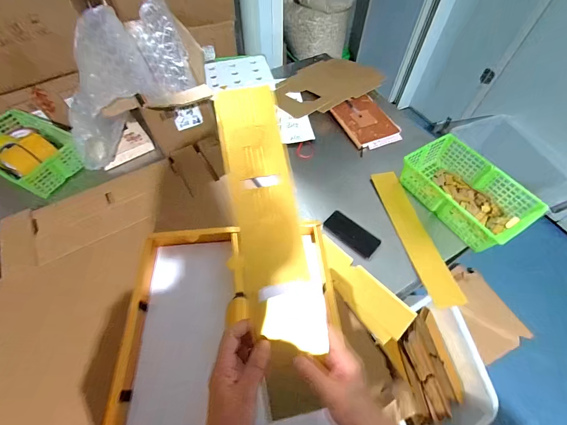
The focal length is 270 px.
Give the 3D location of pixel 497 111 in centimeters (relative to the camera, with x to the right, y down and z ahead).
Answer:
(130.2, -61.4, 163.8)

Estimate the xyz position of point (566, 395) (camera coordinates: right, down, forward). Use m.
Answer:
(1.472, 0.956, 1.400)

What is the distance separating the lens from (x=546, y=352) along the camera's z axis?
1473mm

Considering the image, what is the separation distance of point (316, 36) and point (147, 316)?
2.200 meters

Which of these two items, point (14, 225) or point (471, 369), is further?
point (471, 369)

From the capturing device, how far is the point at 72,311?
659 millimetres

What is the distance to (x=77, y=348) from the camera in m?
0.660

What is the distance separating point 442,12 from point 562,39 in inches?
24.16

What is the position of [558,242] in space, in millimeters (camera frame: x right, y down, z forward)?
(1523, 166, 1487)

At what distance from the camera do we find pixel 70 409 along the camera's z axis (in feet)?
2.076

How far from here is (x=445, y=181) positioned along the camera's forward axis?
848 mm

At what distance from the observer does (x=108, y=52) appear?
2.383ft

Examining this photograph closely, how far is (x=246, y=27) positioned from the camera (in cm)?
121.6

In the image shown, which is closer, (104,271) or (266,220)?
(266,220)

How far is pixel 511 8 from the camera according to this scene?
1.342 m

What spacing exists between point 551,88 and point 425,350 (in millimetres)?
1509

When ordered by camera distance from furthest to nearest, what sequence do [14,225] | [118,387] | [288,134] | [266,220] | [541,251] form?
[541,251]
[288,134]
[14,225]
[118,387]
[266,220]

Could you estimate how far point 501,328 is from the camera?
122.5 cm

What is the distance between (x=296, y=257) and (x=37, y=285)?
64.8 centimetres

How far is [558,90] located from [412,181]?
129.7 centimetres

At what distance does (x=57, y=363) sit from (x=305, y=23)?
7.548 ft

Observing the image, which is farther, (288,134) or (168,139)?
(288,134)

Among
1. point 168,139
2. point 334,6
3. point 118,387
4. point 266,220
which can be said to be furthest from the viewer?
point 334,6
